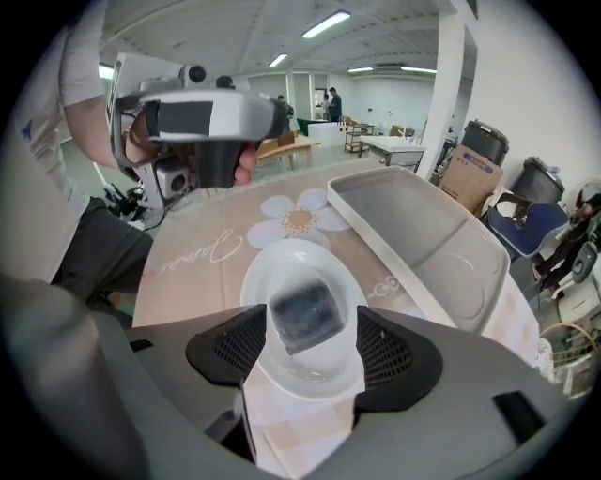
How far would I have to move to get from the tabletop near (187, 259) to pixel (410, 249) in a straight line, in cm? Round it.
36 cm.
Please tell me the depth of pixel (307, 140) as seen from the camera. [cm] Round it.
128 cm.
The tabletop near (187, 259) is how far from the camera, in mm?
207 mm.
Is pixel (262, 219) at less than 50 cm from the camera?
Yes.
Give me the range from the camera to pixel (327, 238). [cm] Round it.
21 cm.
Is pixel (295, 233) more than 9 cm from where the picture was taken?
Yes.
